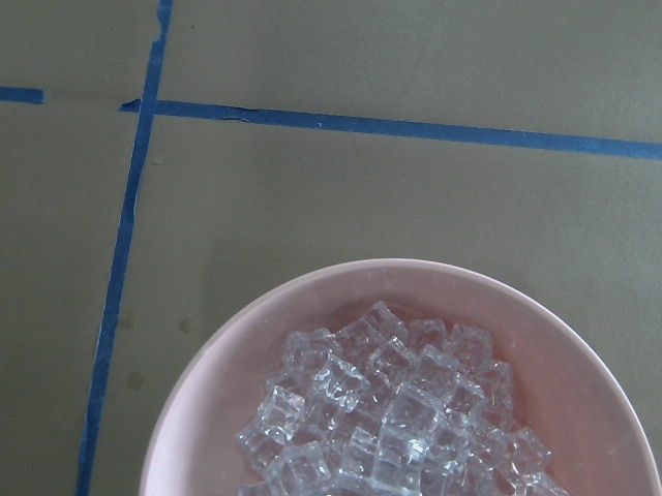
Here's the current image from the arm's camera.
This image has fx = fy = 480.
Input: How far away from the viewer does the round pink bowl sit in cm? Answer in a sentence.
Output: The camera is 21.4 centimeters from the round pink bowl.
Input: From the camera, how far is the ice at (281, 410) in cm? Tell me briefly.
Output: About 24.0 centimeters.
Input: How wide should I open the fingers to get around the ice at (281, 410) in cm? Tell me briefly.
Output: 2.2 centimeters
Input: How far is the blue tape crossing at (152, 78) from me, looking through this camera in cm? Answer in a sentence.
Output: It's about 31.7 centimeters away.
